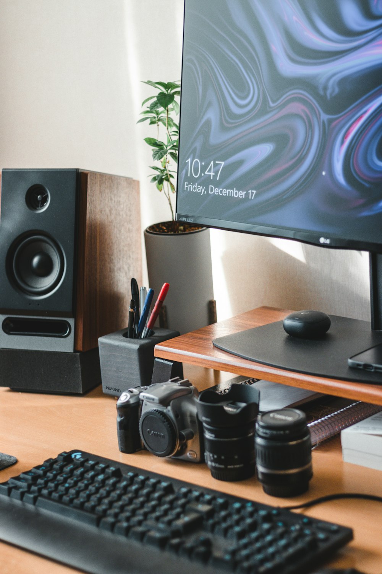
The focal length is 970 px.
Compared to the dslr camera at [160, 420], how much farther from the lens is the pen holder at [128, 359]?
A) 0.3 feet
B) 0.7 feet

B)

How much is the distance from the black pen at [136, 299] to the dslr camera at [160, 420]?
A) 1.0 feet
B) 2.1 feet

A)

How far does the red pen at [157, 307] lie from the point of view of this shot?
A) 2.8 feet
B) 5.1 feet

B)

